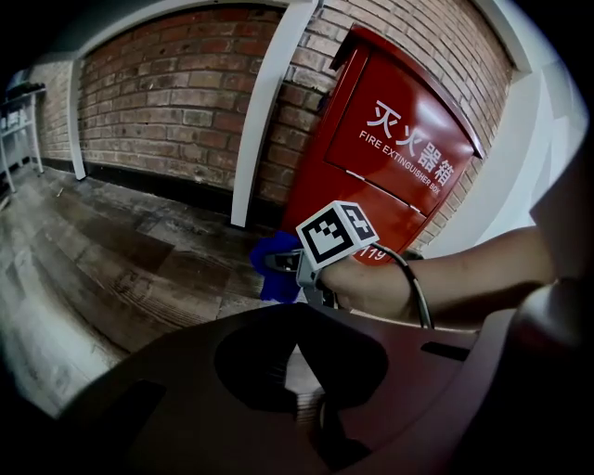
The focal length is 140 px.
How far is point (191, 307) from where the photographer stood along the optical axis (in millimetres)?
242

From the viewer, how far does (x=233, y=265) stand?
0.358 metres

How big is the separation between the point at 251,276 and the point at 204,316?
0.486ft

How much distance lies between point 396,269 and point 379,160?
0.170m

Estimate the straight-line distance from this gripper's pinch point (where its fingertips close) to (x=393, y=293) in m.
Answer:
0.104

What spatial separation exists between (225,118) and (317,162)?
34.1 centimetres

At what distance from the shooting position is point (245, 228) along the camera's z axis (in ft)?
1.558

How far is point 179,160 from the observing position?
0.364 metres

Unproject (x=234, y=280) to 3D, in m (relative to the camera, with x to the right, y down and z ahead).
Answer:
(-0.158, 0.112, 0.329)

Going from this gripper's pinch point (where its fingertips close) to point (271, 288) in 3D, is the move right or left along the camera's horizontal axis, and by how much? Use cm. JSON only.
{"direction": "left", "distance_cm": 6.0}

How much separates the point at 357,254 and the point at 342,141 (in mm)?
253

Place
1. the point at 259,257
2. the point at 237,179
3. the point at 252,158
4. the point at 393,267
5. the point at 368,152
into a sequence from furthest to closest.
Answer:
the point at 237,179 → the point at 252,158 → the point at 259,257 → the point at 368,152 → the point at 393,267

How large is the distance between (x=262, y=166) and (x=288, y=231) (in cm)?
25.8

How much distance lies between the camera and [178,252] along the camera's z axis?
315 millimetres

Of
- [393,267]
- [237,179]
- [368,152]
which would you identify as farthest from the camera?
[237,179]

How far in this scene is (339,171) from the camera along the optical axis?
20.7cm

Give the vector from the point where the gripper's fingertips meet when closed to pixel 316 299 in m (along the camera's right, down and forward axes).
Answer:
(0.021, 0.040, 0.088)

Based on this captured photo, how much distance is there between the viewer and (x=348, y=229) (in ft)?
0.498

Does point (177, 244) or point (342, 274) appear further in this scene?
point (177, 244)

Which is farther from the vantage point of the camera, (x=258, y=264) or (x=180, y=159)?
(x=180, y=159)

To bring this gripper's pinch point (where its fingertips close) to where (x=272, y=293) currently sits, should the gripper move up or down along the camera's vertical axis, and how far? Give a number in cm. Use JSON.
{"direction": "down", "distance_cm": 6.3}

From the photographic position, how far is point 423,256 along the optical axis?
2.106 ft

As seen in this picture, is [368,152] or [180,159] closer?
[368,152]

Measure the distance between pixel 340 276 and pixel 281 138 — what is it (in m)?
0.392

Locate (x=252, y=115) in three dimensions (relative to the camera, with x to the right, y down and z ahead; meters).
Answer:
(-0.102, -0.279, 0.257)

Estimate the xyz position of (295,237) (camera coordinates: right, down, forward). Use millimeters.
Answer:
(-3, 3, 262)

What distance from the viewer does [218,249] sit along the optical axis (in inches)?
14.79
